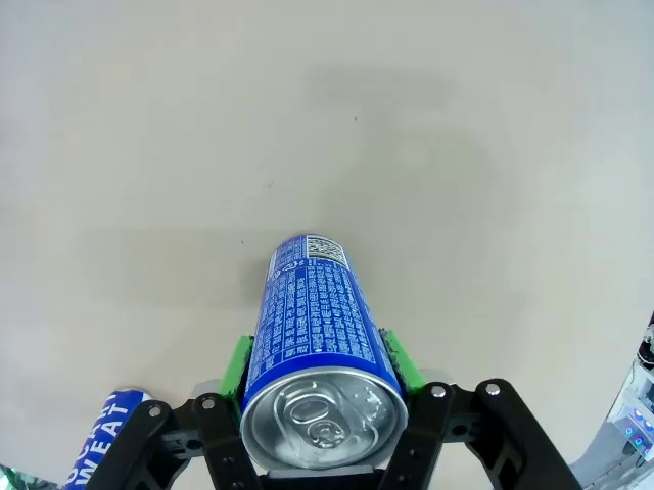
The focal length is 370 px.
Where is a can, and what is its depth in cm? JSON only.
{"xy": [323, 405], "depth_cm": 9.8}
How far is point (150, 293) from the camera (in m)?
0.226
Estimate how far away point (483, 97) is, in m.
0.199
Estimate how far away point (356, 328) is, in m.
0.119
